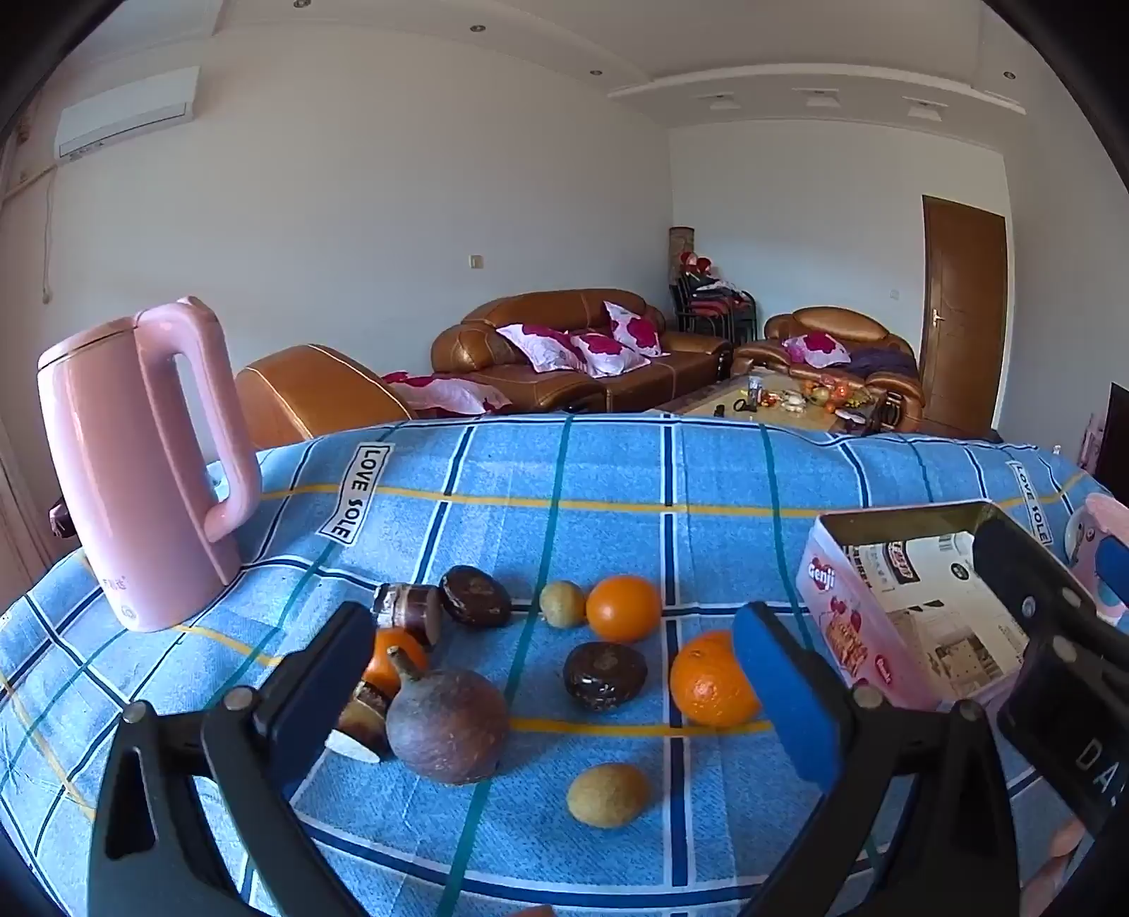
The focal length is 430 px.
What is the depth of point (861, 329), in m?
2.717
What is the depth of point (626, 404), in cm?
222.9
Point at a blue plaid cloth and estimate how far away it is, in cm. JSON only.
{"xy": [707, 507], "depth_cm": 28.2}
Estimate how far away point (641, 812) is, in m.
0.125
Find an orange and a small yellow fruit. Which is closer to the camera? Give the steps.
Orange: pixel (711, 689), depth ≈ 15.1 cm
Small yellow fruit: pixel (562, 599), depth ≈ 21.7 cm
Depths: 15.1 < 21.7
Closer to the camera: orange
